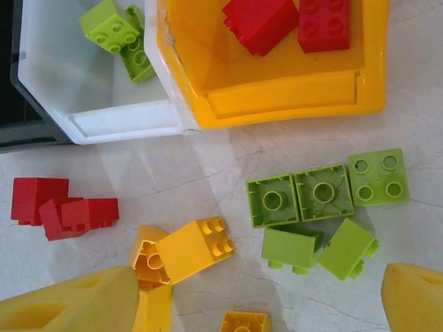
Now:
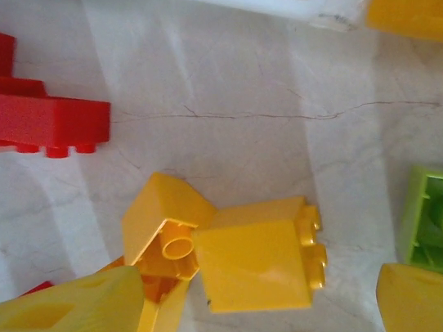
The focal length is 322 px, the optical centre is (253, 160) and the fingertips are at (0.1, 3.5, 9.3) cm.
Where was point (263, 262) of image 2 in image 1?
[188, 247]
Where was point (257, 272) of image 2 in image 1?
[186, 254]
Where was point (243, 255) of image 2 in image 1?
[179, 246]
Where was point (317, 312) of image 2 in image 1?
[241, 284]
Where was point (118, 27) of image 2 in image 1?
[116, 159]
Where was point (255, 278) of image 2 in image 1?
[186, 257]
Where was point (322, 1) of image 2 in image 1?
[182, 125]
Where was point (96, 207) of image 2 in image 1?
[115, 260]
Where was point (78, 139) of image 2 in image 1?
[101, 217]
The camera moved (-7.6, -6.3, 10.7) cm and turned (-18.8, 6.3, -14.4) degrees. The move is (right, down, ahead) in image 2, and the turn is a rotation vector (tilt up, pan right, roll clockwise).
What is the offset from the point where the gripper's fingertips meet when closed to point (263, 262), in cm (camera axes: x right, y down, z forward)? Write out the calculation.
In image 1: (188, 247)
Lens distortion: small
With the camera's turn undone = (188, 247) rotated by (18.8, -6.3, 14.4) degrees = (146, 118)
Parallax in y = 118 - 262 = -144 px
Pixels from centre = 118 - 160 = -42 px
Depth = (focal length × move down - pixels from centre × move ahead) / parallax = (322 × (-6.3) - (-42) × 10.7) / (-144) = (-2028.6 - (-449.4)) / (-144) = -1579.2 / (-144) = 11.0 cm
Right of the camera = (x - centre x) × depth / focal length = (263 - 253) × 11.0 / 322 = 0.3 cm
Down from the camera = (y - centre y) × depth / focal length = (262 - 160) × 11.0 / 322 = 3.5 cm
Offset = (right, down, depth) - fingertips = (0.3, 3.5, 11.0) - (0.1, 3.5, 9.3) = (0.2, 0.0, 1.7) cm
Is that point where the fingertips would close? no
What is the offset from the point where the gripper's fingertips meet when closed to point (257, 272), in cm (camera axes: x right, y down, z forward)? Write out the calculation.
In image 1: (186, 254)
Lens distortion: small
With the camera's turn undone = (186, 254) rotated by (18.8, -6.3, 14.4) degrees = (143, 124)
Parallax in y = 124 - 272 = -148 px
Pixels from centre = 124 - 160 = -36 px
Depth = (focal length × move down - pixels from centre × move ahead) / parallax = (322 × (-6.3) - (-36) × 10.7) / (-148) = (-2028.6 - (-385.2)) / (-148) = -1643.4 / (-148) = 11.1 cm
Right of the camera = (x - centre x) × depth / focal length = (257 - 253) × 11.1 / 322 = 0.1 cm
Down from the camera = (y - centre y) × depth / focal length = (272 - 160) × 11.1 / 322 = 3.9 cm
Offset = (right, down, depth) - fingertips = (0.1, 3.9, 11.1) - (0.1, 3.5, 9.3) = (0.0, 0.4, 1.8) cm
Is that point where the fingertips would close? maybe
